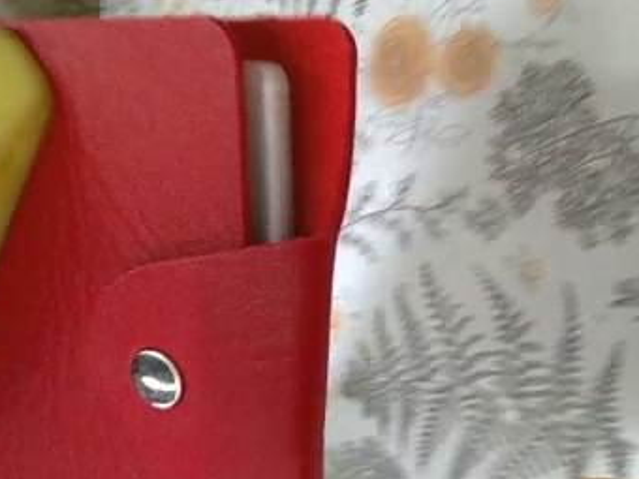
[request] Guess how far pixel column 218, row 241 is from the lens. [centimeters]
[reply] 10.9
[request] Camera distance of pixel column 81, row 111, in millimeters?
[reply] 116
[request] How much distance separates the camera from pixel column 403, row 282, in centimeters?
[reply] 33.0
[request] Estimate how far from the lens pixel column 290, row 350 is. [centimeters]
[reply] 10.5
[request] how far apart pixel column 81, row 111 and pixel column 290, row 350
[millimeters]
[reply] 49
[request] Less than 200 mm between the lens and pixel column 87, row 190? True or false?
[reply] True
